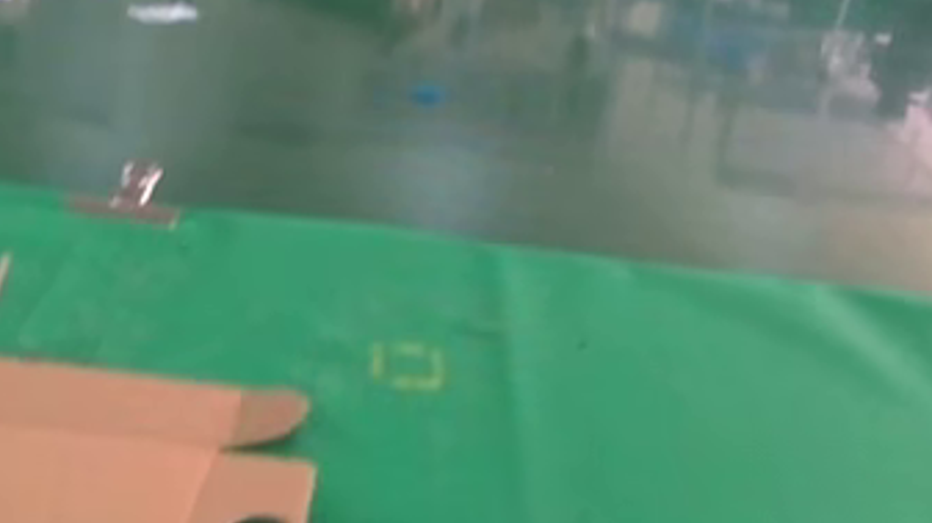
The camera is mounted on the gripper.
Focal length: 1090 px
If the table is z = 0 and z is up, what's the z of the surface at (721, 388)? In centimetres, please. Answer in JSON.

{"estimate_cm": 0.0}

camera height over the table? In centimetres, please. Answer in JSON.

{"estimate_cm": 33.0}

